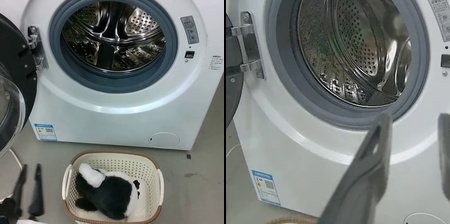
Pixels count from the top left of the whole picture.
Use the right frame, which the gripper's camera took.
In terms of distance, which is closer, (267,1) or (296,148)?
(267,1)

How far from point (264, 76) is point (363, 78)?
382 mm

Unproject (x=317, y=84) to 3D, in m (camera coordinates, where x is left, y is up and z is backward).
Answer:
(0.046, 0.067, -0.668)

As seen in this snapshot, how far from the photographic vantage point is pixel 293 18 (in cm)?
59.1

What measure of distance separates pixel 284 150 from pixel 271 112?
94 millimetres

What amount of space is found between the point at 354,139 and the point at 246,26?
12.19 inches

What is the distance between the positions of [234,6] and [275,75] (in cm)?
15.2

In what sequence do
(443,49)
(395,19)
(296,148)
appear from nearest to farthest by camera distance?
1. (443,49)
2. (296,148)
3. (395,19)

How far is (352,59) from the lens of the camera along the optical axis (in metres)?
0.861

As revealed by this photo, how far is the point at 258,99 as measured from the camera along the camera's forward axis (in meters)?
0.658

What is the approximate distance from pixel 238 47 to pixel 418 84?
362 mm

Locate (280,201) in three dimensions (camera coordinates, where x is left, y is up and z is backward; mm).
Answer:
(150, -242, -790)

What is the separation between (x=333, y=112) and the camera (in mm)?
599

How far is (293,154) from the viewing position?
0.674 metres

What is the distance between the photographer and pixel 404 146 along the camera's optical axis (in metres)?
0.521

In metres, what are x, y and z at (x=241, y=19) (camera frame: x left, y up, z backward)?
(0.189, 0.186, -0.597)

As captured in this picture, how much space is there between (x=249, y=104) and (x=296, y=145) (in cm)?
14.1

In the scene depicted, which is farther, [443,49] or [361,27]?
[361,27]

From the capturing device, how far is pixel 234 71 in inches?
23.54

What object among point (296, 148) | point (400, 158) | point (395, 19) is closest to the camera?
point (400, 158)

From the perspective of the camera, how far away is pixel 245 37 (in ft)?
1.941

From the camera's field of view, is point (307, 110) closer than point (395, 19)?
Yes

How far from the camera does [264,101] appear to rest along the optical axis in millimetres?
661
